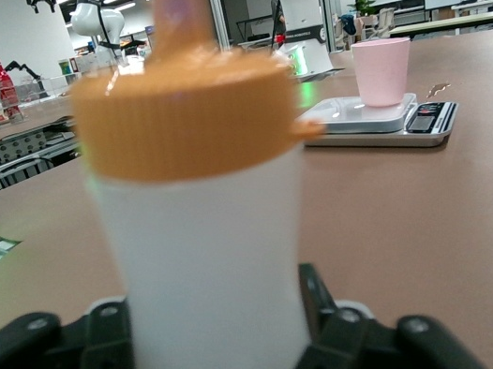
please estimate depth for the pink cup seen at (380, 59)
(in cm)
45.9
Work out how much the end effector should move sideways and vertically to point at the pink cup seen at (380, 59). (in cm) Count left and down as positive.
-16.8, -13.4
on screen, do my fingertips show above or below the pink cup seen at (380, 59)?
below
